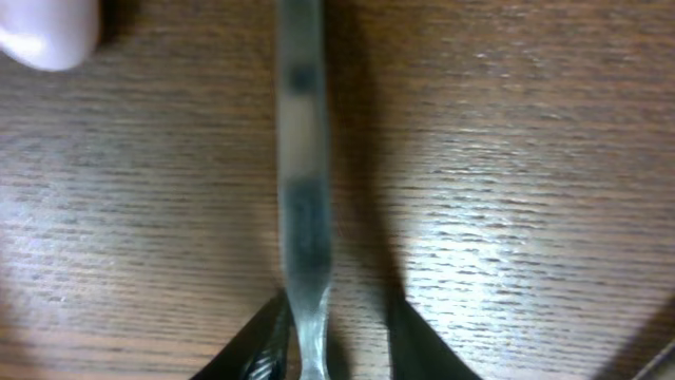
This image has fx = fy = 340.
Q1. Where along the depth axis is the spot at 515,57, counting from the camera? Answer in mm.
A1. Somewhere near 65 millimetres.

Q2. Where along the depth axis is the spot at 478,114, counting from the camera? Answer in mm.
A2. Somewhere near 70 millimetres.

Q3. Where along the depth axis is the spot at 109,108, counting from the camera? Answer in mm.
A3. Somewhere near 73 millimetres.

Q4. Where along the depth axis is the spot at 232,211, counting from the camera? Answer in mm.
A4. Somewhere near 83 millimetres.

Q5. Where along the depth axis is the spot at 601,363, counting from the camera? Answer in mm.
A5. Somewhere near 103 millimetres.

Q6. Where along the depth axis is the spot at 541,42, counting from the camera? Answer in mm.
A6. Somewhere near 64 millimetres.

